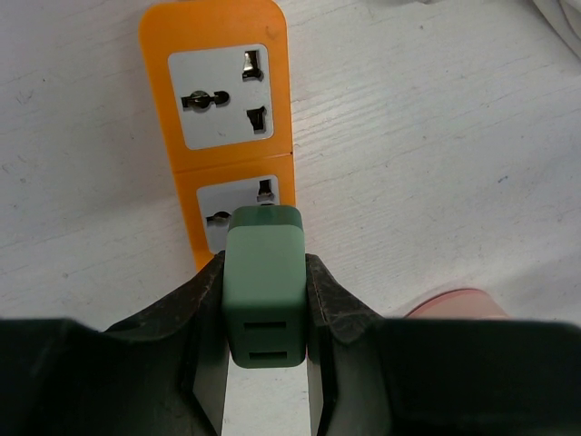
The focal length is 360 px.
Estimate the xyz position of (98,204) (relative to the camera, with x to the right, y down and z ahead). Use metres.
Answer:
(-0.087, -0.008, 0.167)

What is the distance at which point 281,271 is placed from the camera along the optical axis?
4.39 inches

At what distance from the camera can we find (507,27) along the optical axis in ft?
0.564

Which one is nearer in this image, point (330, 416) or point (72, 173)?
point (330, 416)

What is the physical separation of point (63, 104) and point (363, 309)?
0.140 metres

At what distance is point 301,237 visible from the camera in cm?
12.0

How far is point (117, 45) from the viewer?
0.136m

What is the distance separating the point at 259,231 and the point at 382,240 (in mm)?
127

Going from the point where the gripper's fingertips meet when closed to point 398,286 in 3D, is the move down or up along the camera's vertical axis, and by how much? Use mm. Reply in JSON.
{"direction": "down", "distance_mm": 30}

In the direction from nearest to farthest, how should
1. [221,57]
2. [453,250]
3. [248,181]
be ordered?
[221,57] < [248,181] < [453,250]

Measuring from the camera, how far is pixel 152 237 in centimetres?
18.4

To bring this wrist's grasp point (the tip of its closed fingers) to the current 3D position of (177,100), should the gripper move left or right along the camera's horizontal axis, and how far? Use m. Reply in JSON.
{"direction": "left", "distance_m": 0.031}

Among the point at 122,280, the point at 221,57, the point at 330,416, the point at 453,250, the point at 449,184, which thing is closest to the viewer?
the point at 330,416

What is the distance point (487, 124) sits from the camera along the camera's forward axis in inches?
7.85

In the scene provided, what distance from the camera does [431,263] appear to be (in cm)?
24.9

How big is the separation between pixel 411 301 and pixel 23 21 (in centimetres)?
26.9

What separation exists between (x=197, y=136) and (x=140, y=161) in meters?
0.045

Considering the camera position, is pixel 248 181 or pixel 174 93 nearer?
pixel 174 93

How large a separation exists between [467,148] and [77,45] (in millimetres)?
198

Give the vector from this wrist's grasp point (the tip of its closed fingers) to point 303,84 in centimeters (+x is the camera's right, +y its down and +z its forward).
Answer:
(1.4, -7.9, 1.2)

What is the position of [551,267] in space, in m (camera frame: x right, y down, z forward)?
(0.220, 0.038, 0.289)

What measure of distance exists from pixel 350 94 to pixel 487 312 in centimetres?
19.1

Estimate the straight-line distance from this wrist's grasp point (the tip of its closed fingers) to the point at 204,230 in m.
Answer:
0.032

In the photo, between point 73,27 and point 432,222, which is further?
point 432,222

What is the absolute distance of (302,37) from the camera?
5.96 inches

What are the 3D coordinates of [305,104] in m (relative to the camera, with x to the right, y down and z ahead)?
(0.010, -0.055, 0.167)

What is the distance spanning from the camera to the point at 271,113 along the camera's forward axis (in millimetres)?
134
